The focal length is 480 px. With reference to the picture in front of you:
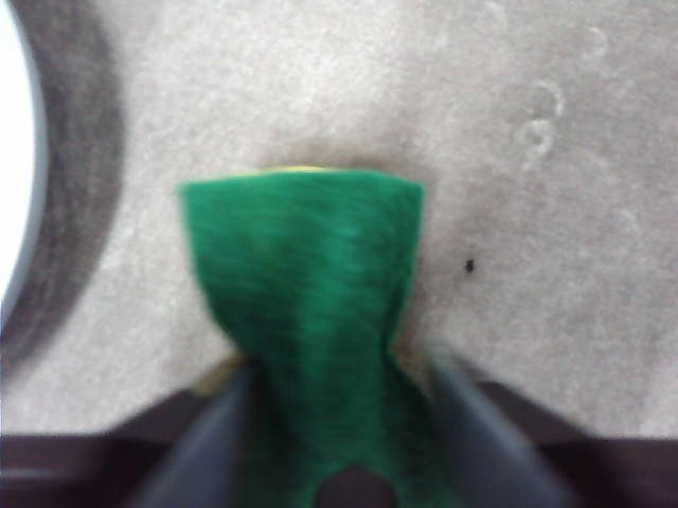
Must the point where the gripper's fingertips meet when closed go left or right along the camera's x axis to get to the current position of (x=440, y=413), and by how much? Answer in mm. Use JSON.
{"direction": "right", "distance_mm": 22}

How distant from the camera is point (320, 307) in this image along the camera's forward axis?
0.423 feet

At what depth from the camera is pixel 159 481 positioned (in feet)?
0.223

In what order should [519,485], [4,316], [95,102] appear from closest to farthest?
1. [519,485]
2. [4,316]
3. [95,102]

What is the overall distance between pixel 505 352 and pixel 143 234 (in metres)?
0.114

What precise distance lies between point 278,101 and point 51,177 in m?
0.072

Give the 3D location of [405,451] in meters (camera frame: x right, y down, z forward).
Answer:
(0.016, 0.055, 0.132)

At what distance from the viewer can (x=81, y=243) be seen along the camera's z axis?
14.4 centimetres

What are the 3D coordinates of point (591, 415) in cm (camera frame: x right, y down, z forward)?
(7.1, 4.7, 13.9)

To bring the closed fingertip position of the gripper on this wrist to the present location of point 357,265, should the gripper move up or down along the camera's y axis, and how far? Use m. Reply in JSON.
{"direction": "up", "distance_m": 0.022}

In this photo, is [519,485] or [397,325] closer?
[519,485]

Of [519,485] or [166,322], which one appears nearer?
[519,485]

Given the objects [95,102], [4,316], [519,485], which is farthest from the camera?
[95,102]

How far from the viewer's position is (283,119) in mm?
147

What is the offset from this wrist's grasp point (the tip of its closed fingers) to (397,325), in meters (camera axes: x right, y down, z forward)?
(0.015, -0.004, 0.007)

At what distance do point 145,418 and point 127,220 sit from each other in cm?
7.8

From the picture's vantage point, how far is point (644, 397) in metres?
0.139

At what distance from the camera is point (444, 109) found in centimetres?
14.7

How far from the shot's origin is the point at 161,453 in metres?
0.069

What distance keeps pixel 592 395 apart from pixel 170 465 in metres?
0.120

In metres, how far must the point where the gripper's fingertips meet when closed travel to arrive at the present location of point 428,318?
0.026

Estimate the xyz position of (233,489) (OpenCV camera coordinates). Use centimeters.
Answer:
(-2.4, 5.0, 10.2)

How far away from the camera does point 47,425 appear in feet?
0.462

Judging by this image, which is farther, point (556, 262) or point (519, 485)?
point (556, 262)

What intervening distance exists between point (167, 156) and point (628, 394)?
15.4 cm

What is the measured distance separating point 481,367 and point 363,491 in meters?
0.048

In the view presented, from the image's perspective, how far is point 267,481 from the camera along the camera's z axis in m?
0.128
